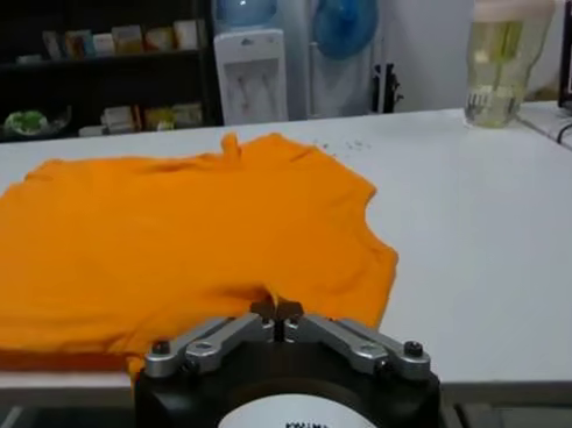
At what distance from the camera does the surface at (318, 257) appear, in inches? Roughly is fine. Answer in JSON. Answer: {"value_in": 15}
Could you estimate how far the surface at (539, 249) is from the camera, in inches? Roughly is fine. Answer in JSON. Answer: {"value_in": 15}
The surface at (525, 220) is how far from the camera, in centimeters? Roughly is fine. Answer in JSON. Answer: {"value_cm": 42}
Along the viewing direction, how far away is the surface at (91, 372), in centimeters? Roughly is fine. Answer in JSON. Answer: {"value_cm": 28}
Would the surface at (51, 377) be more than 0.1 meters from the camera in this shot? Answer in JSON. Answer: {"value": true}
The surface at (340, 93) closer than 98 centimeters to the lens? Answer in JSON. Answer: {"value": false}
